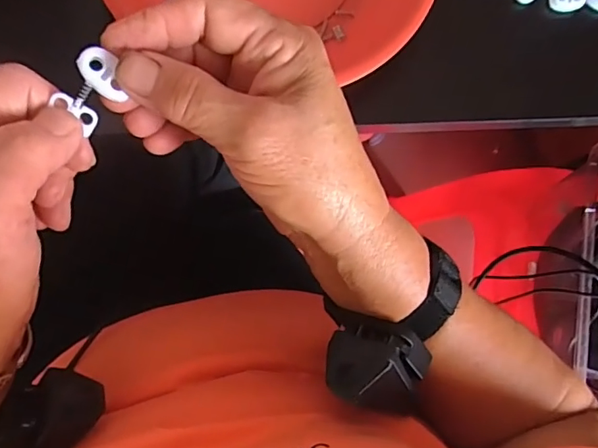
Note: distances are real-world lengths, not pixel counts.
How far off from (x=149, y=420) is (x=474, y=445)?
190mm

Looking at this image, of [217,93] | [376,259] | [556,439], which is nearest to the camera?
[217,93]

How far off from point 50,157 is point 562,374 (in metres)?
0.287

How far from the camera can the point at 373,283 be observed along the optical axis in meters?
0.233

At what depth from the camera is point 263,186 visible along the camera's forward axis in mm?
205

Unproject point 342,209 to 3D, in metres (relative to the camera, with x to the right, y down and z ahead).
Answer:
(0.018, -0.006, 0.214)

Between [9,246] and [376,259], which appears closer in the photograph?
[9,246]

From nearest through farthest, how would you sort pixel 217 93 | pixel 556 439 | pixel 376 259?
1. pixel 217 93
2. pixel 376 259
3. pixel 556 439

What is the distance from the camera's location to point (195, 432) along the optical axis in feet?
0.759

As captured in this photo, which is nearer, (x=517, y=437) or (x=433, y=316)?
(x=433, y=316)

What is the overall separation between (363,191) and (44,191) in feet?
0.447

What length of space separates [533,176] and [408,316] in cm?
44.8

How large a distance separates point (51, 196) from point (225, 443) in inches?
5.23

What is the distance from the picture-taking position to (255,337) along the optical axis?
31.7cm

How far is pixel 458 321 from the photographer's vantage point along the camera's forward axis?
25.9 centimetres

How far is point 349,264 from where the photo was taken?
0.229 meters

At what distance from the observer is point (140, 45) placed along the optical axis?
204 mm

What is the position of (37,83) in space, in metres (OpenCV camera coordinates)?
(-0.101, -0.054, 0.201)

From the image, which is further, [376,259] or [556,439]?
[556,439]

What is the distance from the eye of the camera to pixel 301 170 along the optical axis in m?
0.202

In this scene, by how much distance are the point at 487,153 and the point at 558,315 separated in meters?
0.592

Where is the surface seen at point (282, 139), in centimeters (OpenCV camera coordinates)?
(-0.6, -3.2, 19.7)

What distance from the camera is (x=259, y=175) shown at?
7.92 inches
